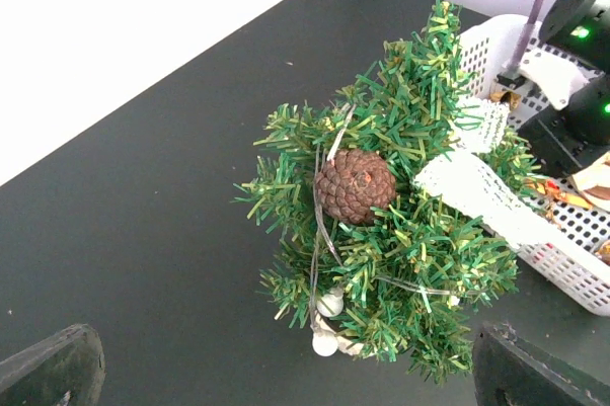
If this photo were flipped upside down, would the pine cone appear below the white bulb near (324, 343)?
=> Yes.
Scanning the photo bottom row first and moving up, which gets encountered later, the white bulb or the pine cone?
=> The pine cone.
